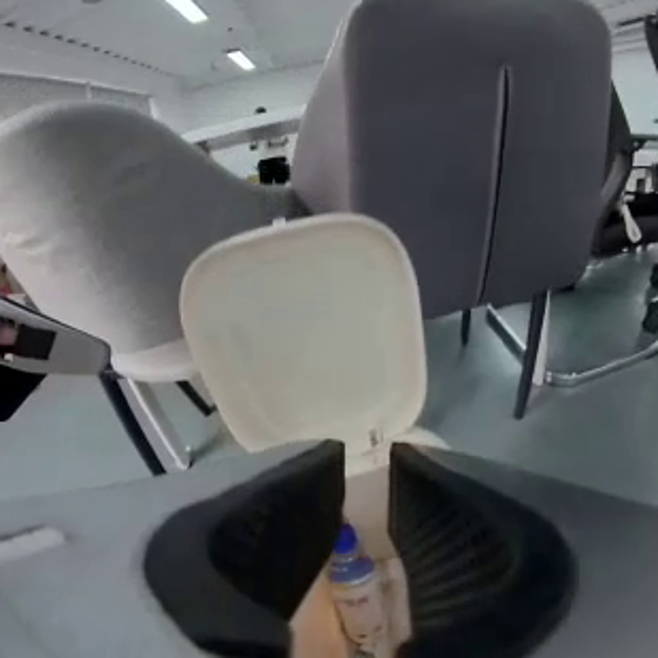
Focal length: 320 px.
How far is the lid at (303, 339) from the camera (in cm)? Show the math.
True size ≈ 18.3 cm
Opposite edges: (197, 360), (419, 318)
Apparent size = √((419 - 197)² + (360 - 318)²) = 226 px
Depth = focal length × true size / apparent size = 320 × 18.3 / 226 = 25.9 cm
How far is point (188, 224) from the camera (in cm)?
29.4
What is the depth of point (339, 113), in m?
0.286
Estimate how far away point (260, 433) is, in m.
0.278
